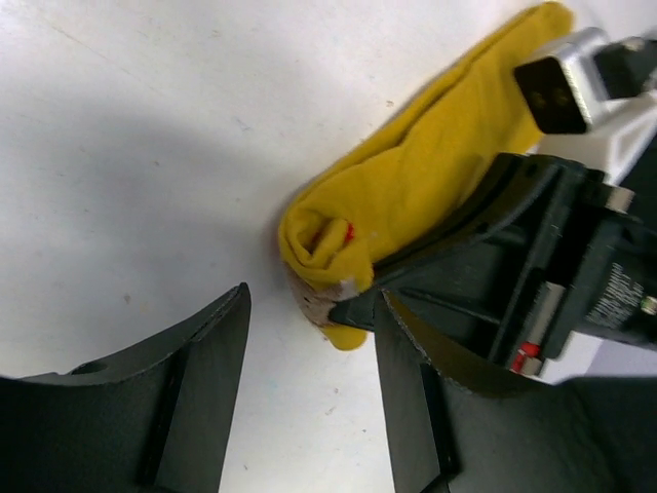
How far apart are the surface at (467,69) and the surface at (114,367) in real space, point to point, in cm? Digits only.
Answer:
21.0
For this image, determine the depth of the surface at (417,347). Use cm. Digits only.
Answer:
8.9
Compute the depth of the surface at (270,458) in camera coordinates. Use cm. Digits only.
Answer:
23.0
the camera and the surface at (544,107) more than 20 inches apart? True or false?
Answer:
false
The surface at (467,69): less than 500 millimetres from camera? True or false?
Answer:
true
